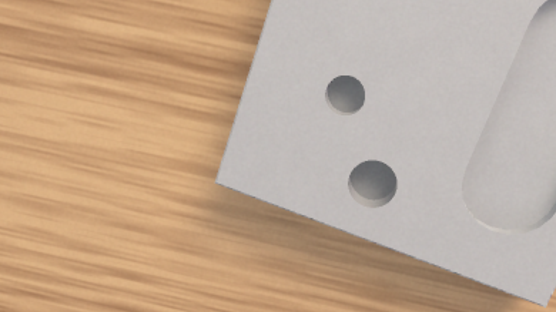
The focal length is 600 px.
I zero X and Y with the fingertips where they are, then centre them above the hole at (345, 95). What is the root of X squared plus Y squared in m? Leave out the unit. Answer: 0.06
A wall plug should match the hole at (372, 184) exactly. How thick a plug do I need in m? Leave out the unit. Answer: 0.01
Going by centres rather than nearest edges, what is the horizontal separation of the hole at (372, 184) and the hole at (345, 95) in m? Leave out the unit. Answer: 0.02
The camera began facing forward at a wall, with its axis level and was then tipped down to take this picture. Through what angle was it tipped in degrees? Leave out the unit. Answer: 74
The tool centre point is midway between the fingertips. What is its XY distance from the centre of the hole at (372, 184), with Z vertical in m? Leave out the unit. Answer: 0.04
